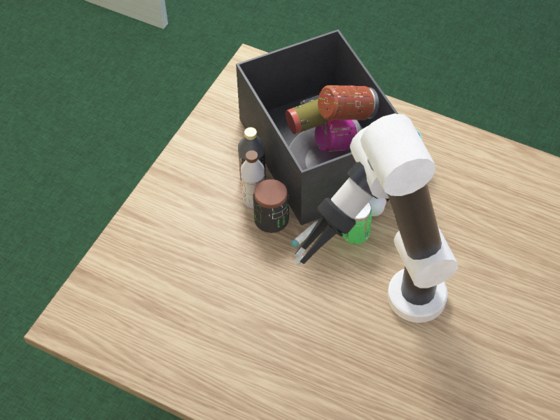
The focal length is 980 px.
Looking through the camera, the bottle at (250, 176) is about 2.5 metres away.
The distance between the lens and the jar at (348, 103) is 2.5 metres.
